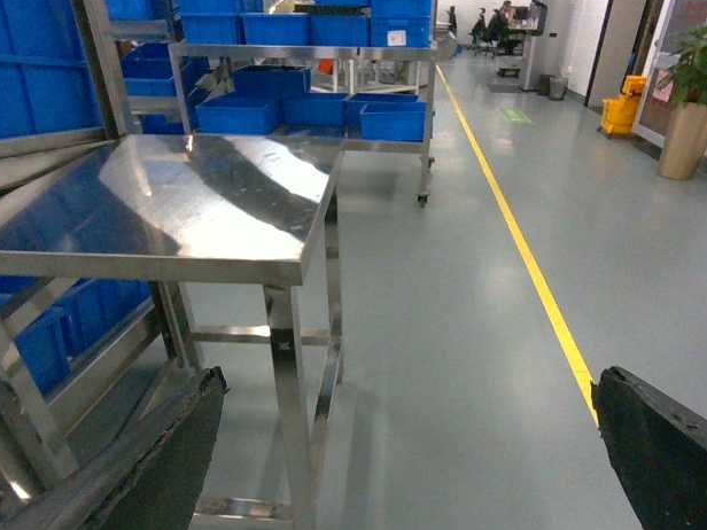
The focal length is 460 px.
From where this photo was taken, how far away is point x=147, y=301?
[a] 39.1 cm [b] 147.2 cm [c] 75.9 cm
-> [b] 147.2 cm
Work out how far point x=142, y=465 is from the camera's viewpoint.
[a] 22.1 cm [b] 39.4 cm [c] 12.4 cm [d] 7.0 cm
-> [d] 7.0 cm
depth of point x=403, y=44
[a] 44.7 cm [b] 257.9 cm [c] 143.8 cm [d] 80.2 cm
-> [b] 257.9 cm
